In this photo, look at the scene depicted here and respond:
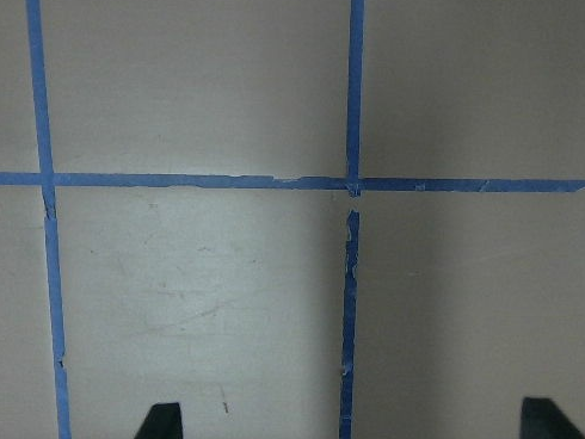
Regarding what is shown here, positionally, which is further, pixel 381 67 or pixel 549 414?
pixel 381 67

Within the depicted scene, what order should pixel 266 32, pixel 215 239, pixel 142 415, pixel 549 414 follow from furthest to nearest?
pixel 142 415, pixel 215 239, pixel 266 32, pixel 549 414

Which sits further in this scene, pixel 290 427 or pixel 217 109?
pixel 290 427

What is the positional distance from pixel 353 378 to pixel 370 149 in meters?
0.194

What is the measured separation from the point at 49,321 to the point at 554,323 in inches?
16.49

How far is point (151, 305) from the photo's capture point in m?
0.458

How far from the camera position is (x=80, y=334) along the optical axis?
464 millimetres

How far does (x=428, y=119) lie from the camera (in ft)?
1.393

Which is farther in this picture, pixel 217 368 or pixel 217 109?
pixel 217 368

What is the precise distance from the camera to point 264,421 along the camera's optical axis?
0.479m

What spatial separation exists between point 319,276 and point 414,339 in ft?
0.320

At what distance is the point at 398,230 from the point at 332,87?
125mm

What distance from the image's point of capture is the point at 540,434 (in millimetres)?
131

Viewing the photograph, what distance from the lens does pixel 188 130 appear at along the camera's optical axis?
1.403 feet

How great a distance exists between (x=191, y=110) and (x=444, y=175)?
0.667ft

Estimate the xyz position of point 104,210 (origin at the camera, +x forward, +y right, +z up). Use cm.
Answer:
(44.1, -14.9, 0.7)

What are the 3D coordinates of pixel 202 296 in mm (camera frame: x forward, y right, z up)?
(456, -74, -63)

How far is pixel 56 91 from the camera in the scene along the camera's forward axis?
422 mm

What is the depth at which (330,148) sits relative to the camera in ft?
1.410

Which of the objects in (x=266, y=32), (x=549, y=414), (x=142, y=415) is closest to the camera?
(x=549, y=414)

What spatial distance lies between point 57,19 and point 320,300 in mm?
294

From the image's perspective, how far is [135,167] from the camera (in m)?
0.434

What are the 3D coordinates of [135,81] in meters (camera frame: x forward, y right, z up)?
(0.420, -0.119, 0.104)
